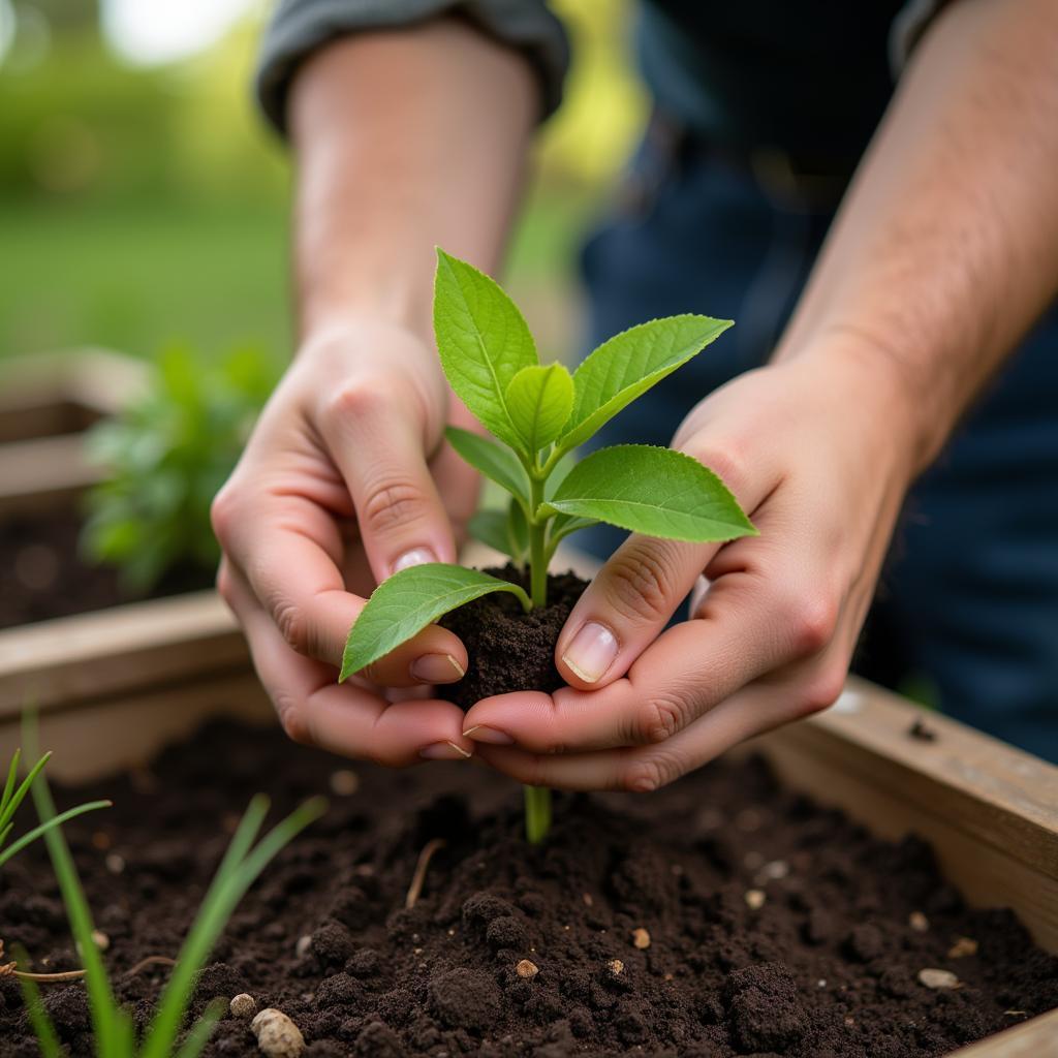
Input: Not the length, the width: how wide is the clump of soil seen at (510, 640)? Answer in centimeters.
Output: Close to 3.2cm.
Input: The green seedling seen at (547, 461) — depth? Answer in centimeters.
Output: Around 43.8cm.
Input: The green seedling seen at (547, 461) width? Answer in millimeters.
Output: 89mm wide.
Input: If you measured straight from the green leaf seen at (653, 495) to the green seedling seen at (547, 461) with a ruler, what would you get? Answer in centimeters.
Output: 3.9cm
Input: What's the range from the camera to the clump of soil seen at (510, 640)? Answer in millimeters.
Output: I'd say 439mm.
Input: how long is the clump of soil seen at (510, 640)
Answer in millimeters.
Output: It's 46mm long.
